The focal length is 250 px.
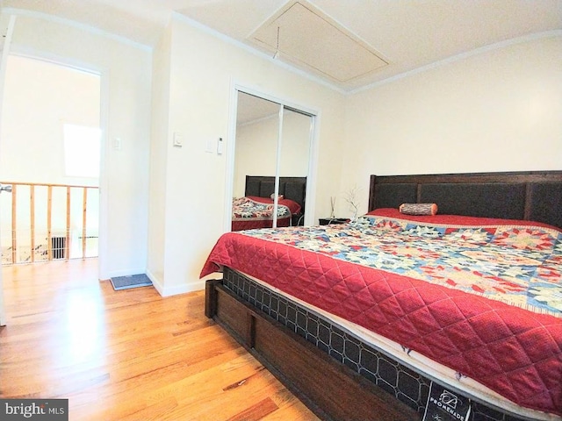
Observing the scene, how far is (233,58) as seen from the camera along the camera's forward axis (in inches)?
99.7

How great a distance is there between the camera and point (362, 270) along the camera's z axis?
3.45 ft

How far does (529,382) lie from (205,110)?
260 centimetres

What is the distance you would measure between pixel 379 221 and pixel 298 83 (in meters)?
1.90

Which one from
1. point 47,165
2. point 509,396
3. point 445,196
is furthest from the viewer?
point 47,165

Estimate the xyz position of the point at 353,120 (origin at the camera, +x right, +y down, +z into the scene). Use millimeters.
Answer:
(1026, -1275, 3598)

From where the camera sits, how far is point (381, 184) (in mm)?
3184

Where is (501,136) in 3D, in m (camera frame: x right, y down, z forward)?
(2.03, -0.68, 2.34)

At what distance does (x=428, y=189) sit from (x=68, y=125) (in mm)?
5860

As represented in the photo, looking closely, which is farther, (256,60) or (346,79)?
(346,79)

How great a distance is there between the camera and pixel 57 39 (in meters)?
2.29

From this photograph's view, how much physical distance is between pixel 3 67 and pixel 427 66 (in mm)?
3598

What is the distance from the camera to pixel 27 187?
4.18 metres

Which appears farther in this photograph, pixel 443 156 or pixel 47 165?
pixel 47 165

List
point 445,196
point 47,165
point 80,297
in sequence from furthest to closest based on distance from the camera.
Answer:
point 47,165 → point 445,196 → point 80,297

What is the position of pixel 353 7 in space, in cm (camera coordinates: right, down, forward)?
(56, -159, 198)

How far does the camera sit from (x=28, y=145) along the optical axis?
431 centimetres

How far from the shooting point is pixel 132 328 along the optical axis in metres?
1.75

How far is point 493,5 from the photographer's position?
6.18 feet

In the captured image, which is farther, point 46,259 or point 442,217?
point 46,259

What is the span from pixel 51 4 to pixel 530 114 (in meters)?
4.16

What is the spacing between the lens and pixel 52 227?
3975 mm

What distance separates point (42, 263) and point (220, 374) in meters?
2.95
